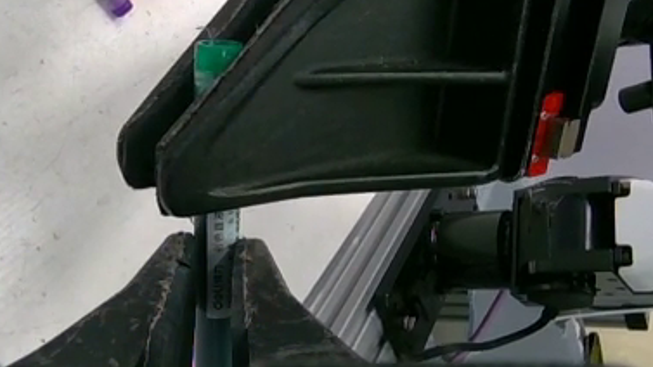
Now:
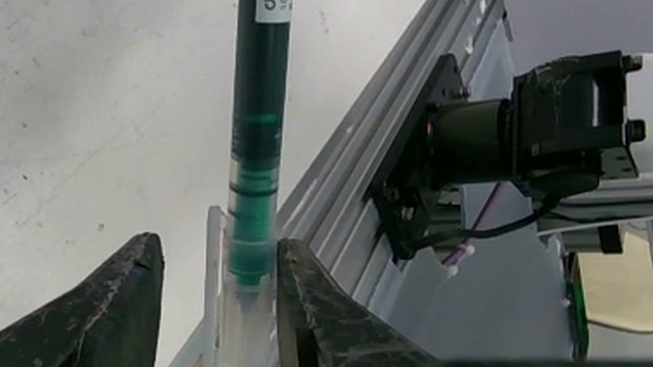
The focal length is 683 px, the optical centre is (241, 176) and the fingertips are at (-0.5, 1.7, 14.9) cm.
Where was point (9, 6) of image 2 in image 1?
[33, 190]
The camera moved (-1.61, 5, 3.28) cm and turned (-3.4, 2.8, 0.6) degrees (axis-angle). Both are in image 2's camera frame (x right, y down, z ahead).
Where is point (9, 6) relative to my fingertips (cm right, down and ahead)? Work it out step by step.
In image 1: (33, 190)
Lens distortion: small
With the camera's turn undone = (33, 190) rotated by (3.4, -2.8, -0.6) degrees = (-4, 152)
Parallax in y = 152 − 6 = 146 px
Pixels from centre = 152 − 176 = -24 px
Depth = (focal length × move down − pixels from centre × move ahead) / parallax = (683 × 5 − (-24) × 3.28) / 146 = (3415 − (-78.72)) / 146 = 3493.72 / 146 = 23.9 cm
Right of the camera = (x − centre x) × depth / focal length = (9 − 241) × 23.9 / 683 = -8.1 cm
Down from the camera = (y − centre y) × depth / focal length = (6 − 176) × 23.9 / 683 = -5.9 cm
Offset = (right, down, depth) − fingertips = (-8.1, -5.9, 23.9) − (-0.5, 1.7, 14.9) = (-7.6, -7.6, 9.0) cm
Between the fingers? no
